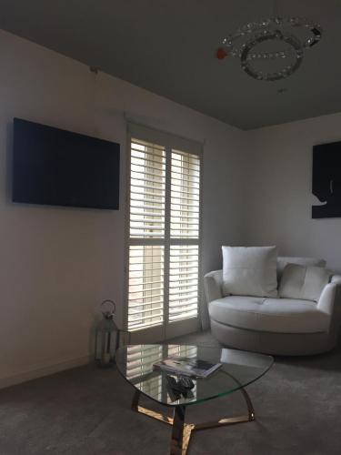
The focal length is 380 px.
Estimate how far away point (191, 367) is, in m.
2.11
